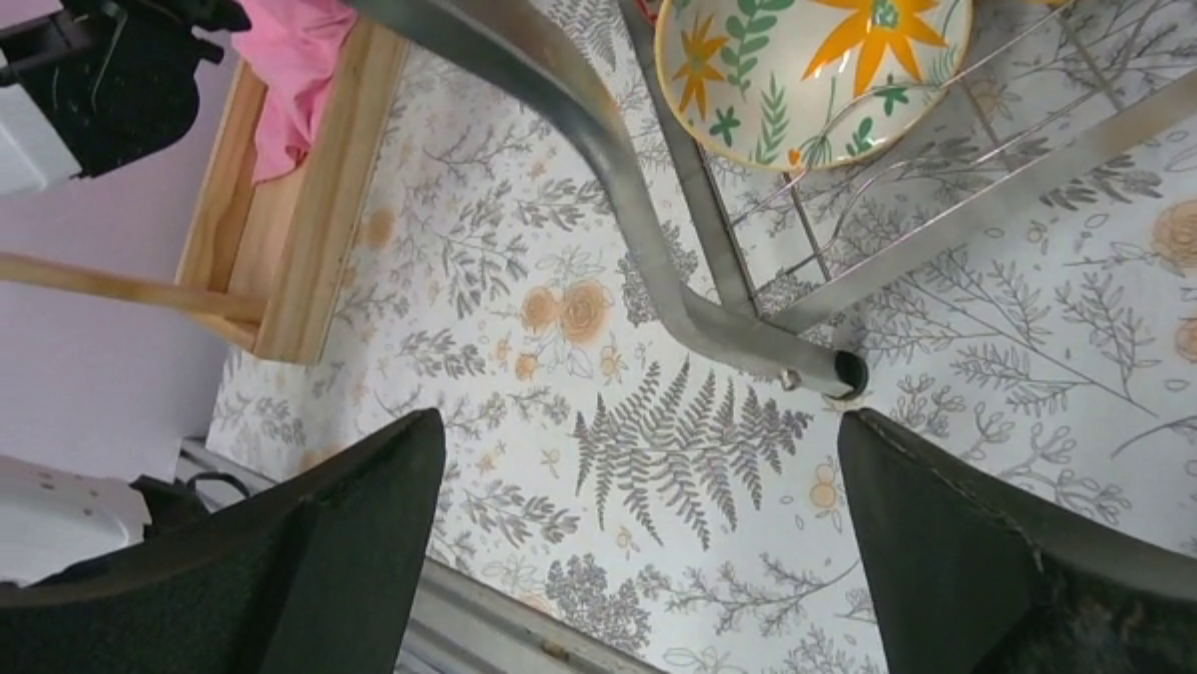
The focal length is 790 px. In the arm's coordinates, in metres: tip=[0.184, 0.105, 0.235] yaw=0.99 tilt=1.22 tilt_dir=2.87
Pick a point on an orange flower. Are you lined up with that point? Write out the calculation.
Orange flower: pixel (886, 21)
Spot straight below the gripper: (1000, 450)
Error right in the image ≈ -0.015 m
Error up in the image ≈ 0.179 m
Image right, in the arm's axes = (cos(yaw), sin(yaw)) = (cos(0.99), sin(0.99)) = (0.549, 0.836)
Image up, in the arm's axes = (-sin(yaw), cos(yaw)) = (-0.836, 0.549)
Move = error right * image right + error up * image up = -0.015 * (0.549, 0.836) + 0.179 * (-0.836, 0.549) = (-0.158, 0.086) m
Target = tip + move = (0.184, 0.105) + (-0.158, 0.086) = (0.026, 0.191) m
Distance to move = sqrt((-0.158)^2 + 0.086^2) = 0.180 m
Lined up (within 0.02 m)? 0.180 >= 0.02, so no
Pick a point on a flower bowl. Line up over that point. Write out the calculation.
Flower bowl: pixel (814, 25)
Spot straight below the gripper: (1000, 450)
Error right in the image ≈ -0.043 m
Error up in the image ≈ 0.184 m
Image right, in the arm's axes = (cos(yaw), sin(yaw)) = (cos(0.99), sin(0.99)) = (0.549, 0.836)
Image up, in the arm's axes = (-sin(yaw), cos(yaw)) = (-0.836, 0.549)
Move = error right * image right + error up * image up = -0.043 * (0.549, 0.836) + 0.184 * (-0.836, 0.549) = (-0.177, 0.065) m
Target = tip + move = (0.184, 0.105) + (-0.177, 0.065) = (0.007, 0.170) m
Distance to move = sqrt((-0.177)^2 + 0.065^2) = 0.189 m
Lined up before moving (within 0.02 m)? 0.189 >= 0.02, so no
